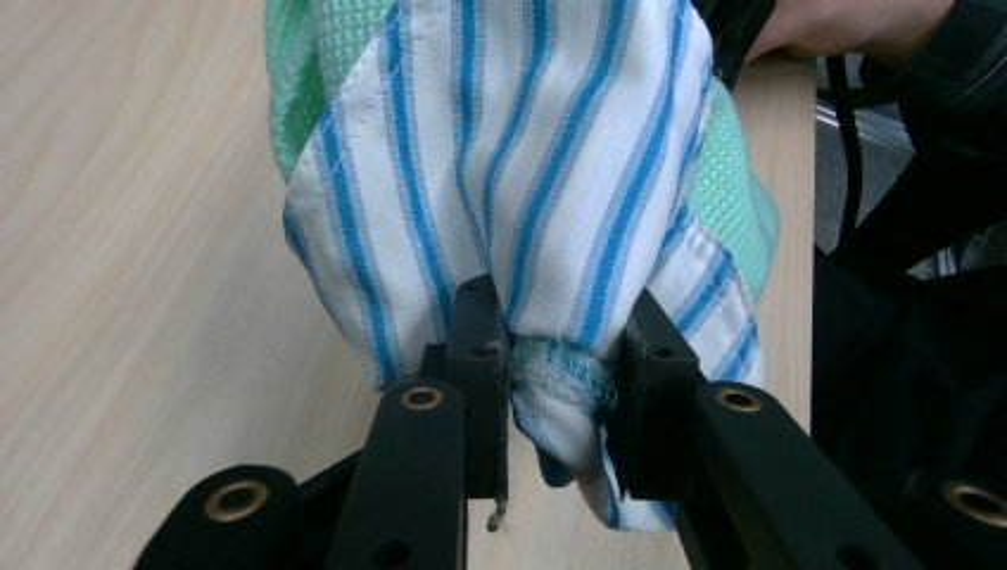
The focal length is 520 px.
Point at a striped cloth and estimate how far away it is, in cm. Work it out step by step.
Pixel: (497, 160)
Edge pixels: (345, 80), (754, 327)
Span in pixels = √((754 - 345)² + (327 - 80)²) = 478 px
Real span ≈ 8.8 cm
Depth = focal length × real span / span in pixels = 520 × 8.8 / 478 = 9.6 cm
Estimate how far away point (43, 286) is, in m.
0.202
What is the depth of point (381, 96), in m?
0.091
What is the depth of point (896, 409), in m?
0.326
